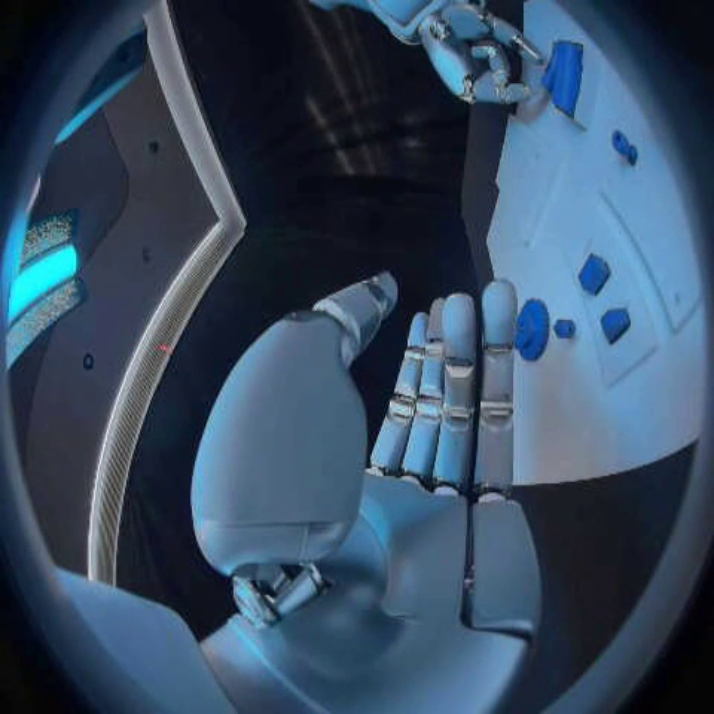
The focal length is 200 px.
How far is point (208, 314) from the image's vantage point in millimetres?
1184

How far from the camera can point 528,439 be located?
0.182 m

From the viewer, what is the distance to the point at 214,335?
1.091 metres

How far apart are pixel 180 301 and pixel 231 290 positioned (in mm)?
443

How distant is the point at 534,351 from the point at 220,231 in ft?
6.566

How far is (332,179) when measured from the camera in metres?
1.151

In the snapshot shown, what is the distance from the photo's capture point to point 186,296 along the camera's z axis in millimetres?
1175

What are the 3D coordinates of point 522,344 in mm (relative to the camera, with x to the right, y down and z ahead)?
(196, -11, 193)

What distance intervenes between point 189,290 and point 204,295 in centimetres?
12.6

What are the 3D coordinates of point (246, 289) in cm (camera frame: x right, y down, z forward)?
(-73.8, -35.1, 118.8)

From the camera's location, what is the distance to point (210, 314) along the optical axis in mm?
1178

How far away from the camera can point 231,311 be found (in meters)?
1.137

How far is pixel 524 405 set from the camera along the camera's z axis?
203 mm

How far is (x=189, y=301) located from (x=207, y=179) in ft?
2.889

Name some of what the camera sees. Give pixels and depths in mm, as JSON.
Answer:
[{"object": "knob", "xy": [531, 329], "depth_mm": 176}]

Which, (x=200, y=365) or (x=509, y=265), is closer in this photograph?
(x=509, y=265)
